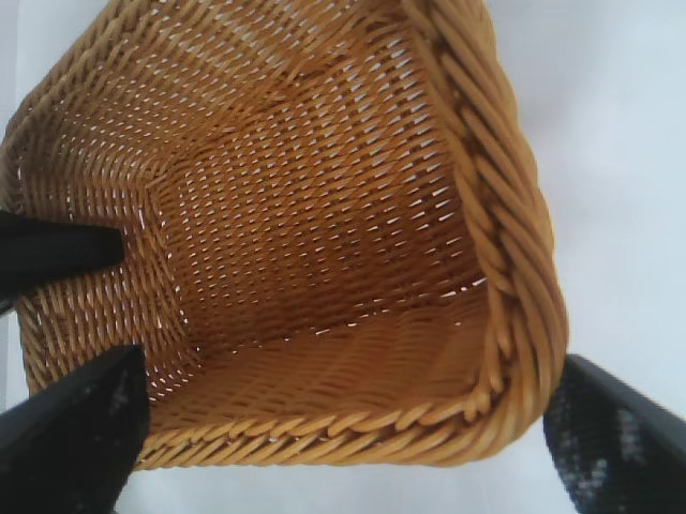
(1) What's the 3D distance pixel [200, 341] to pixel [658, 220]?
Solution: Approx. 25.9 centimetres.
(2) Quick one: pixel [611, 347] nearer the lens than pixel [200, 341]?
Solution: Yes.
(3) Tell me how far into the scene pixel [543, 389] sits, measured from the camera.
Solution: Approx. 11.9 centimetres.
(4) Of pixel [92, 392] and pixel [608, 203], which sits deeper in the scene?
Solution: Pixel [608, 203].
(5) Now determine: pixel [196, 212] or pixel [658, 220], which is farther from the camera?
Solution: Pixel [196, 212].
